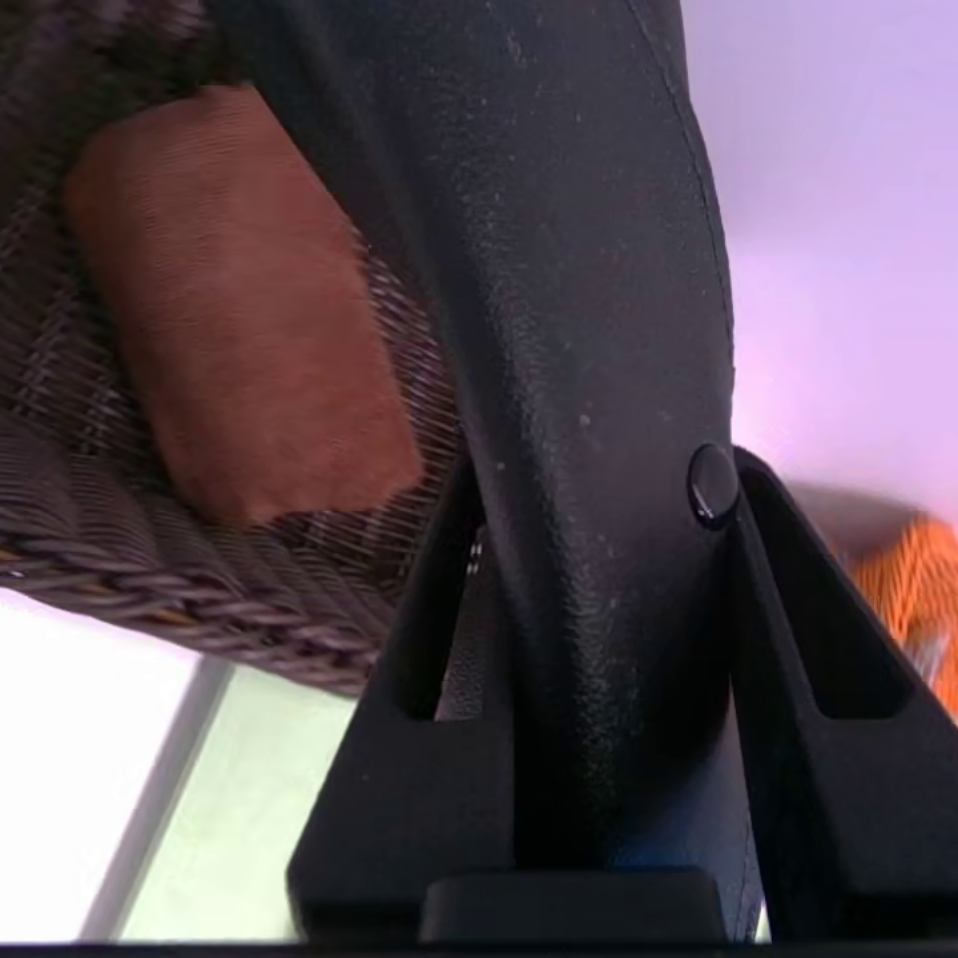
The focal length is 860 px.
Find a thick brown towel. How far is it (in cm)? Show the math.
Location: (210, 228)
Edge pixels: (165, 105), (322, 509)
Size in the image = sqrt((322 - 165)**2 + (509 - 105)**2) = 433 px
Physical size ~ 12.7 cm
Depth = focal length * physical size / size in the image = 860 * 12.7 / 433 = 25.2 cm
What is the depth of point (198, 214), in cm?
24.7
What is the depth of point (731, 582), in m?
0.107
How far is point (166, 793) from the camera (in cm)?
30.0
